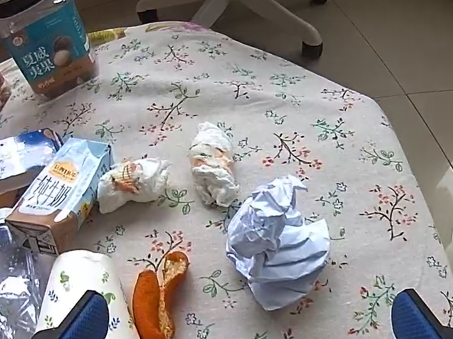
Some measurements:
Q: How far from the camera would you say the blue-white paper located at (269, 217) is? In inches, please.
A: 7.7 in
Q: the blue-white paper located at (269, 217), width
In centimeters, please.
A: 6.3 cm
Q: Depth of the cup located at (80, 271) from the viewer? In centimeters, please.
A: 22.1 cm
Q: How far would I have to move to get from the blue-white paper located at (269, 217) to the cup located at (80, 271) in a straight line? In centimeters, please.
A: 13.8 cm
